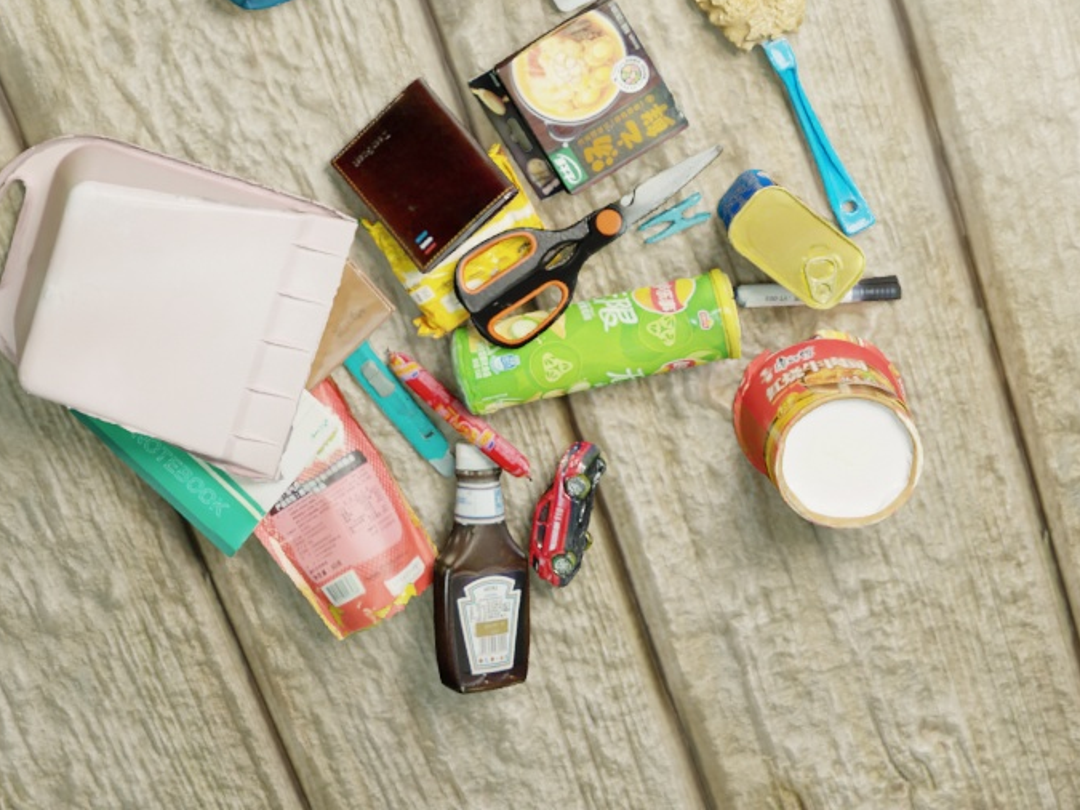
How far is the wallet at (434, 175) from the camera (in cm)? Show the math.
Opposite edges: (372, 118), (474, 235)
True size parallel to the image plane: about 11.6 cm
Size in the image = sqrt((474 - 372)^2 + (235 - 118)^2) = 155 px
Focal length: about 1470 px
Depth = focal length * true size / size in the image = 1470 * 11.6 / 155 = 110.0 cm
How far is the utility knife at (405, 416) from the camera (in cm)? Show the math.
Opposite edges: (352, 351), (452, 473)
True size parallel to the image plane: about 12.6 cm
Size in the image = sqrt((452 - 352)^2 + (473 - 351)^2) = 158 px
Depth = focal length * true size / size in the image = 1470 * 12.6 / 158 = 117.2 cm
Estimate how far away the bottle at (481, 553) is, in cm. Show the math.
Opposite edges: (475, 446), (475, 692)
True size parallel to the image plane: about 19.7 cm
Size in the image = 692 - 446 = 246 px
Depth = focal length * true size / size in the image = 1470 * 19.7 / 246 = 117.7 cm
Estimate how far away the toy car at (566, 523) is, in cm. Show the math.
Opposite edges: (585, 441), (552, 586)
True size parallel to the image plane: about 11.9 cm
Size in the image = sqrt((585 - 552)^2 + (586 - 441)^2) = 149 px
Depth = focal length * true size / size in the image = 1470 * 11.9 / 149 = 117.4 cm
